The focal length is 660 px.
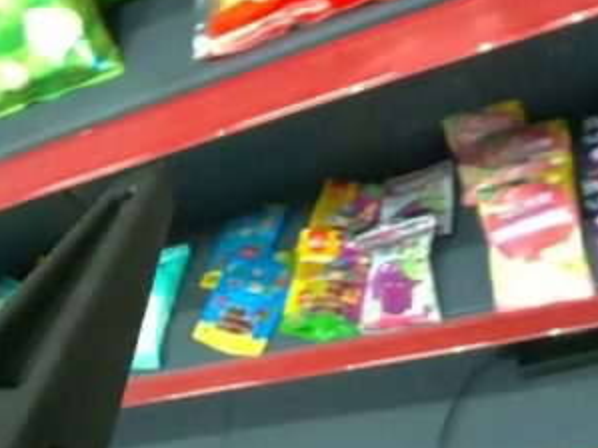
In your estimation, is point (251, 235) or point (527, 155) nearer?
point (527, 155)

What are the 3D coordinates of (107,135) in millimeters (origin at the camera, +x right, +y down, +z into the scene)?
(-159, -74, 579)

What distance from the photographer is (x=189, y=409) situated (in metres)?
1.373

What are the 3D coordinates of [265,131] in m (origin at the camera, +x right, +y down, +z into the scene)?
(-0.046, -0.132, 0.962)

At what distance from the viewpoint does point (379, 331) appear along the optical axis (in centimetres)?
80.0

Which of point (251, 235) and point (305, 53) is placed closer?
point (305, 53)

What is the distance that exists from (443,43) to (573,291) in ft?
1.254

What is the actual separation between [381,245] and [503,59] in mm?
287

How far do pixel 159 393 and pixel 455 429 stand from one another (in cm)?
48.4

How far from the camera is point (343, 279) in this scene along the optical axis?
86.7cm

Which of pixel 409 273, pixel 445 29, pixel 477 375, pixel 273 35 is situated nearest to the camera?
pixel 445 29

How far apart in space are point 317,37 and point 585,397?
0.798 m

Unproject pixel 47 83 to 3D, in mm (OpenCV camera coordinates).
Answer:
(-233, -132, 652)

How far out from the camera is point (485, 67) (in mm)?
837

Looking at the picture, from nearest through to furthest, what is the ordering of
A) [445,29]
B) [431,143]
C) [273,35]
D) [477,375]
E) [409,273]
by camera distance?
[445,29] → [273,35] → [409,273] → [431,143] → [477,375]

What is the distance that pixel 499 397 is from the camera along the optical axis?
107.8cm

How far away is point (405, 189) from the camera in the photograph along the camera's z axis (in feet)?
3.008

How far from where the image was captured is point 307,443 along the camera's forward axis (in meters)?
1.205

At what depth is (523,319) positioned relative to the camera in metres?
0.734

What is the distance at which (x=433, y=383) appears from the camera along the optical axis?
114.6cm

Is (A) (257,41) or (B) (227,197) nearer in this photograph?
(A) (257,41)

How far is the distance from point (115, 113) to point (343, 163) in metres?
0.469

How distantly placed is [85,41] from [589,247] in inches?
22.36
